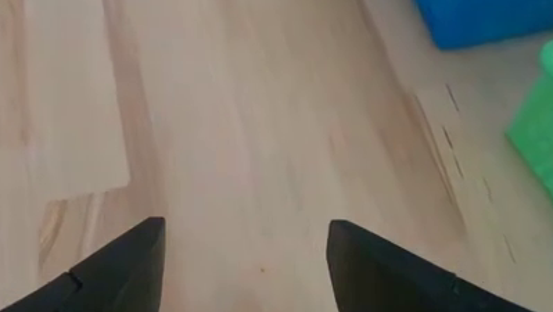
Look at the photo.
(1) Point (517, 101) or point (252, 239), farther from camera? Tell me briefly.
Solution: Farther: point (517, 101)
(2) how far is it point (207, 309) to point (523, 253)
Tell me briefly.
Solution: Estimated: 13.4 cm.
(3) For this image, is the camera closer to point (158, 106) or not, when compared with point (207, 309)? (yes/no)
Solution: No
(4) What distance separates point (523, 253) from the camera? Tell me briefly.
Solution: Roughly 20.2 cm from the viewpoint.
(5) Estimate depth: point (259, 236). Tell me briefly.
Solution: Roughly 19.7 cm.
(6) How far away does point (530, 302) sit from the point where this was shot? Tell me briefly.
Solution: 19.4 cm, roughly.
